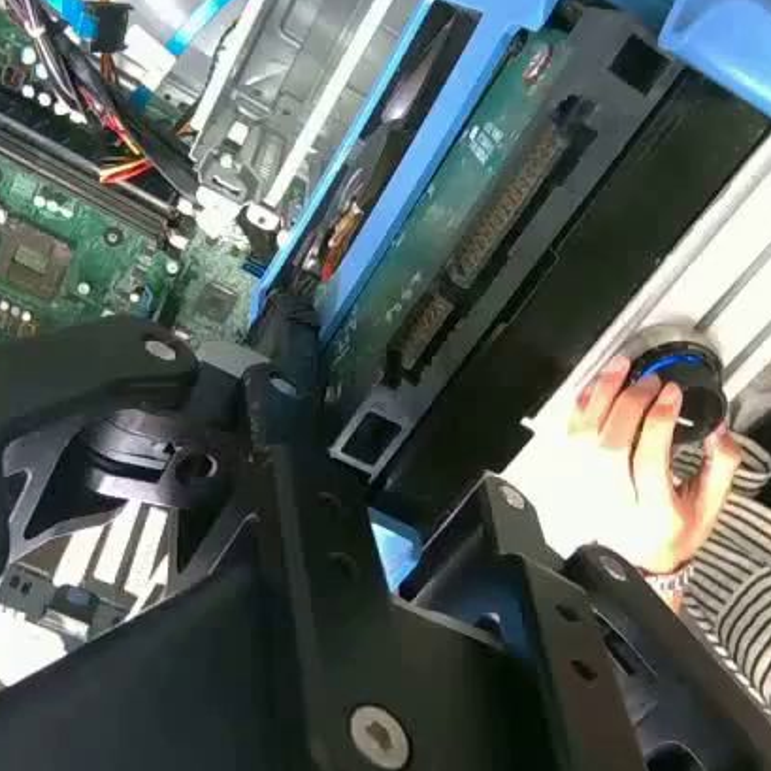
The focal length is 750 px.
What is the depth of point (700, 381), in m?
0.454
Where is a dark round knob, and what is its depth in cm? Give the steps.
Location: (685, 364)
Edges: (657, 347), (717, 424)
Apparent size = sqrt((717 - 657)^2 + (424 - 347)^2) = 98 px
Physical size: about 6.0 cm
Distance = focal length * physical size / apparent size = 750 * 6.0 / 98 = 45.9 cm
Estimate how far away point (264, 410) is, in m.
0.113
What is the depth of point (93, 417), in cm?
9.5
